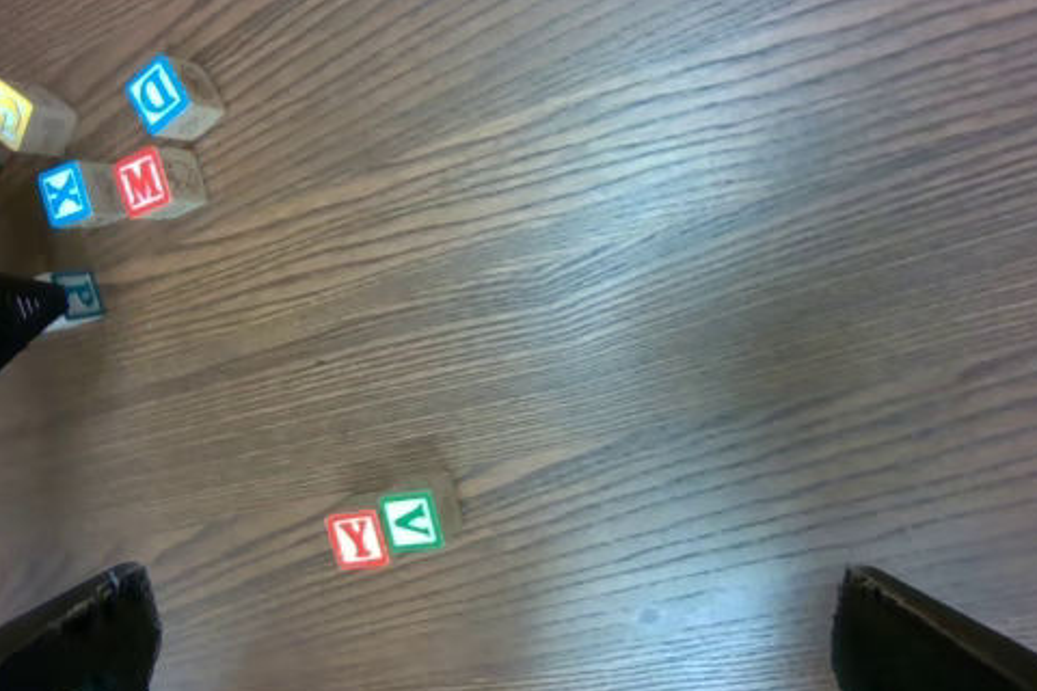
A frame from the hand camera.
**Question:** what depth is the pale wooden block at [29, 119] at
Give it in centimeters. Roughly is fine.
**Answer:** ~38 centimeters

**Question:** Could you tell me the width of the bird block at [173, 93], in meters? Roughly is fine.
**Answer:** ~0.04 meters

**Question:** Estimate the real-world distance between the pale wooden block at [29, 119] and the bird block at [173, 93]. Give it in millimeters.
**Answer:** ~97 millimeters

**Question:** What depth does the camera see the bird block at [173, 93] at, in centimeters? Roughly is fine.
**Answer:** ~35 centimeters

